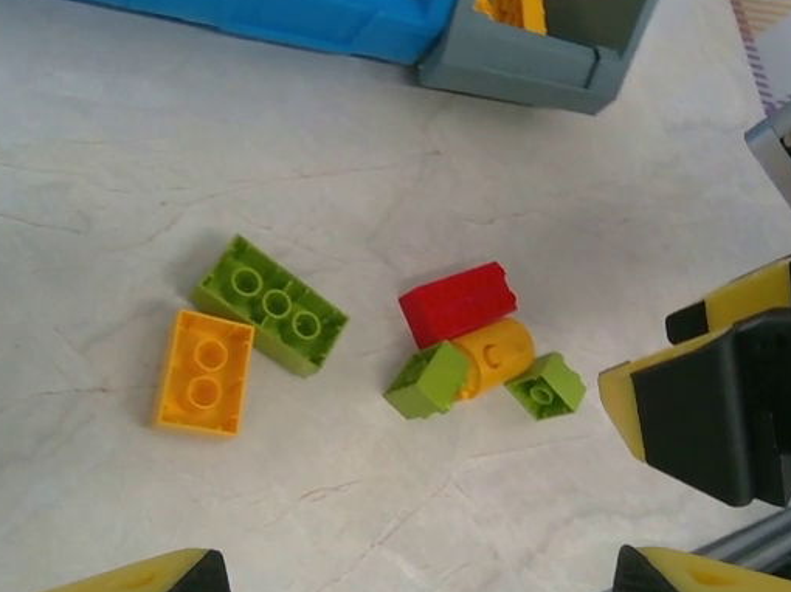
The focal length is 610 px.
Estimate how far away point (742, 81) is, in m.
0.650
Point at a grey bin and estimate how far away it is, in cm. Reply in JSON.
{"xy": [571, 68], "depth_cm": 38.3}
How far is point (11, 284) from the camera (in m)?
0.234
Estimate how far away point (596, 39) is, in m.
0.410
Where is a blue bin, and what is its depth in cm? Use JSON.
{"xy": [391, 19], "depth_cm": 30.6}
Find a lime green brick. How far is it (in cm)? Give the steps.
Pixel: (430, 380)
Opposite edges: (405, 417), (454, 348)
Span in pixels = sqrt((454 - 405)^2 + (417 - 348)^2) = 85 px
True span: about 4.4 cm
Depth = focal length * true span / span in pixels = 610 * 4.4 / 85 = 31.6 cm
